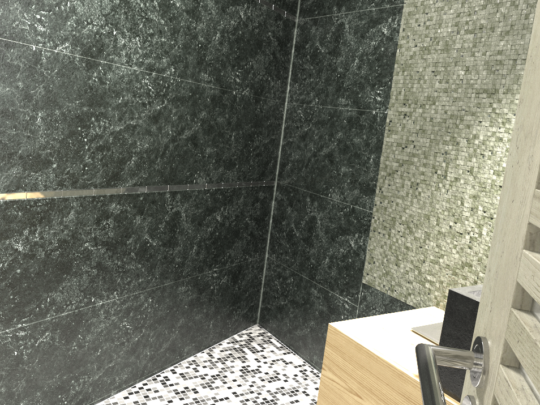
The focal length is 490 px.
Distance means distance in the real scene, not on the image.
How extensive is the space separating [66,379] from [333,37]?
91.4 inches

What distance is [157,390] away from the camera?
2.74m

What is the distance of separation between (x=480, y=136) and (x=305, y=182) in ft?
4.46

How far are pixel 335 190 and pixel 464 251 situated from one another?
1.01 m

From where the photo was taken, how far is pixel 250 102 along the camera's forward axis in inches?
123

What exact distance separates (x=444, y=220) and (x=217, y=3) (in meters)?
1.66

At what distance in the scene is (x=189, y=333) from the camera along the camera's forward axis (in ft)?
10.1

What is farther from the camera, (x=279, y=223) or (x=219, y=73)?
(x=279, y=223)

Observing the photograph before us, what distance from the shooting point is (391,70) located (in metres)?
2.58

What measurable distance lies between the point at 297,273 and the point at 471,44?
1.81 metres

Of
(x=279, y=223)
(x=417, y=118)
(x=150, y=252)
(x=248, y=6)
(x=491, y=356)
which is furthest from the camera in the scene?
(x=279, y=223)

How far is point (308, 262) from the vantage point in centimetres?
319

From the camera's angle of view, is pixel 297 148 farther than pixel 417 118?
Yes

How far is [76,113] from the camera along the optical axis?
85.6 inches

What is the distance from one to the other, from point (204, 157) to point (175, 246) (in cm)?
52

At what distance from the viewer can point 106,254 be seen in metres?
2.44

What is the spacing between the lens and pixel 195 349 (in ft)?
10.4

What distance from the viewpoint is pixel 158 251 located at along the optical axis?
2.72 m

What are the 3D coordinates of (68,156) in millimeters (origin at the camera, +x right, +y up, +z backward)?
(-815, 191, -2187)

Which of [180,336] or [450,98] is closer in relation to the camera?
[450,98]

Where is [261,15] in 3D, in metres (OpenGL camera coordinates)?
(-0.04, 1.14, -3.06)

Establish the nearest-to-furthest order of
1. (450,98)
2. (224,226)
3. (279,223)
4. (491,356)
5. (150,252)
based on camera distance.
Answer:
(491,356), (450,98), (150,252), (224,226), (279,223)

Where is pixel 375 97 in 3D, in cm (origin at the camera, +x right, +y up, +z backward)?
(58, 59, -269)
